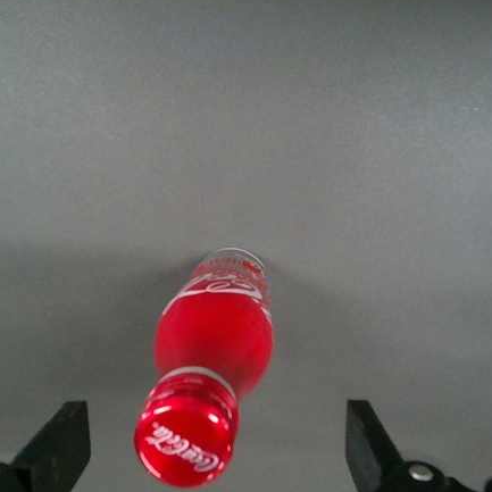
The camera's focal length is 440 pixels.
closest to lens, the cap at (185,431) or the coke bottle at (214,338) = The cap.
object width the cap at (185,431) = 0.028m.
